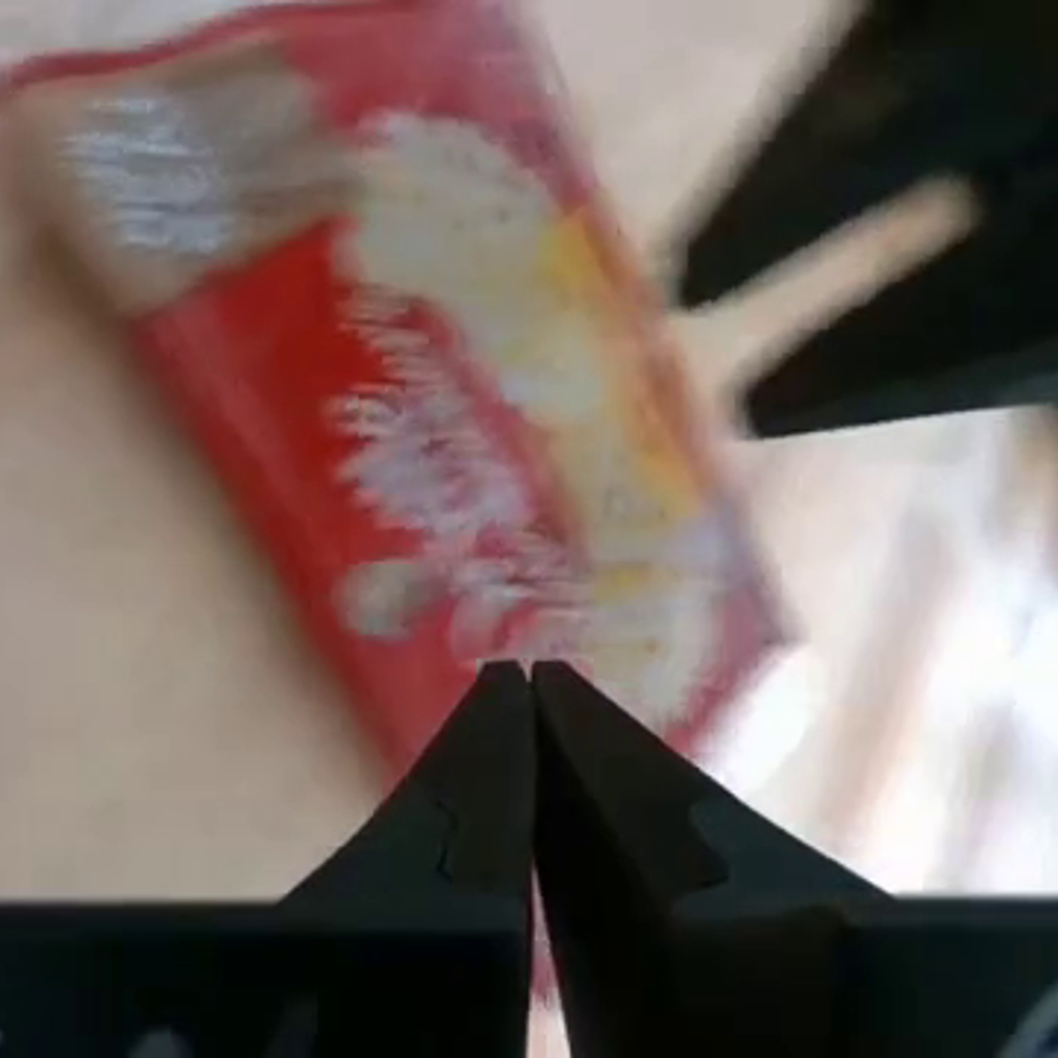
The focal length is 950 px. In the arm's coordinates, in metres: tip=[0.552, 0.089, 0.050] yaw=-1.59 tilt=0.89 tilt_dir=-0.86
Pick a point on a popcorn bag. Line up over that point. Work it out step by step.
Popcorn bag: pixel (312, 186)
Spot straight below the gripper: (285, 697)
Offset right in the picture ≈ -0.007 m (measured in the arm's xy plane; from this camera angle, the point appears right of the landing spot)
Offset up in the picture ≈ 0.077 m
Picture right, in the arm's axes = (cos(yaw), sin(yaw)) = (cos(-1.59), sin(-1.59)) = (-0.019, -1.000)
Picture up, in the arm's axes = (-sin(yaw), cos(yaw)) = (1.000, -0.019)
Move = offset right × picture right + offset up × picture up = -0.007 × (-0.019, -1.000) + 0.077 × (1.000, -0.019) = (0.077, 0.006) m
New position = tip + move = (0.552, 0.089) + (0.077, 0.006) = (0.629, 0.095) m
Length of the move = √(0.077² + 0.006²) = 0.077 m
Already lined up (within 0.02 m)? 0.077 ≥ 0.02, so no
